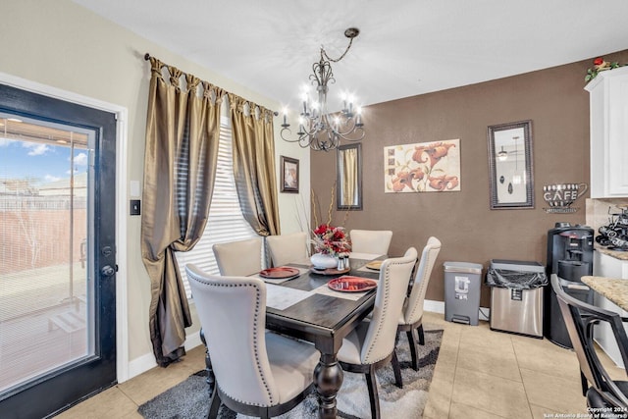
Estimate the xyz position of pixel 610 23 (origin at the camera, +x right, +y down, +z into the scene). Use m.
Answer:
(2.36, -1.48, 2.23)

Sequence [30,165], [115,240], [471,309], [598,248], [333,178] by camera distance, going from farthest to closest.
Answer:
[333,178]
[471,309]
[598,248]
[115,240]
[30,165]

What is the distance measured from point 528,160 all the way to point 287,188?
2.88 metres

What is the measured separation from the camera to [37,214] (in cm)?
181

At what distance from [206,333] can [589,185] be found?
12.0 ft

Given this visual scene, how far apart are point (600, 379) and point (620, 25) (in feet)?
9.21

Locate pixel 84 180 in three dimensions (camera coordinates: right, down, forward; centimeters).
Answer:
(-165, -21, 202)

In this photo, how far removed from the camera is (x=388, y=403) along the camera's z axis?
6.14ft

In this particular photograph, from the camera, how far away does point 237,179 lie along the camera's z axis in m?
3.18

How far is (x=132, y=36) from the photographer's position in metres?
2.28

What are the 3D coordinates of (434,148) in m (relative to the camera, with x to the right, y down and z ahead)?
(1.51, -0.77, 3.53)

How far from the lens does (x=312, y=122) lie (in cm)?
245

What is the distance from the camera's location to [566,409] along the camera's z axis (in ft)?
5.91

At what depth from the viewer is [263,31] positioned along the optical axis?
7.62 ft

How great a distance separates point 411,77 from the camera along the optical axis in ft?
10.3

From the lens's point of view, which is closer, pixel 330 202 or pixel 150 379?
pixel 150 379

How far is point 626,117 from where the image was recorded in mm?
2422

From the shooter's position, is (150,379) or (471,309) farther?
(471,309)

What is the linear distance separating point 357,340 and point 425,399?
673mm

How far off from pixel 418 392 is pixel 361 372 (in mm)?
651

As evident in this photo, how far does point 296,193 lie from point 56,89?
283 cm

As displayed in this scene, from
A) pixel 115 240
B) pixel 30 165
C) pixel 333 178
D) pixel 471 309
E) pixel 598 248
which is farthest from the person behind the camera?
pixel 333 178

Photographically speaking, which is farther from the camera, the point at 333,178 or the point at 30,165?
the point at 333,178
